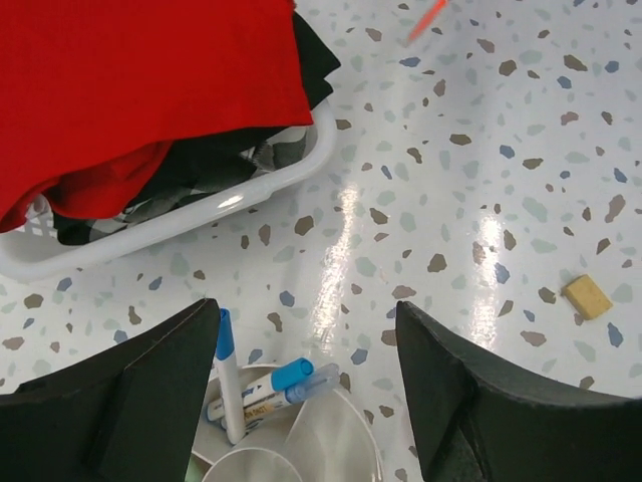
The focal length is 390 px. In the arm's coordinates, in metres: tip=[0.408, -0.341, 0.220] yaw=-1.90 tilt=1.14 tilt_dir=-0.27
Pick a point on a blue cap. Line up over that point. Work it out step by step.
Blue cap: at (295, 372)
Where the gripper would land: (343, 338)
Error right in the image ≈ -0.022 m
Error up in the image ≈ -0.025 m
Image right, in the arm's axes = (cos(yaw), sin(yaw)) = (cos(-1.90), sin(-1.90)) = (-0.323, -0.946)
Image up, in the arm's axes = (-sin(yaw), cos(yaw)) = (0.946, -0.323)
Move = error right × image right + error up × image up = -0.022 × (-0.323, -0.946) + (-0.025) × (0.946, -0.323) = (-0.017, 0.029) m
Target = tip + move = (0.408, -0.341) + (-0.017, 0.029) = (0.391, -0.312) m
Distance to move = √((-0.017)² + 0.029²) = 0.034 m
Lined up already (within 0.02 m)? 0.034 ≥ 0.02, so no
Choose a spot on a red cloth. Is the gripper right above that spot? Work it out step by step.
Red cloth: at (107, 80)
Where the gripper would land: (343, 338)
Error right in the image ≈ -0.129 m
Error up in the image ≈ 0.142 m
Image right, in the arm's axes = (cos(yaw), sin(yaw)) = (cos(-1.90), sin(-1.90)) = (-0.323, -0.946)
Image up, in the arm's axes = (-sin(yaw), cos(yaw)) = (0.946, -0.323)
Move = error right × image right + error up × image up = -0.129 × (-0.323, -0.946) + 0.142 × (0.946, -0.323) = (0.176, 0.076) m
Target = tip + move = (0.408, -0.341) + (0.176, 0.076) = (0.584, -0.265) m
Distance to move = √(0.176² + 0.076²) = 0.192 m
Lined up (within 0.02 m)? 0.192 ≥ 0.02, so no
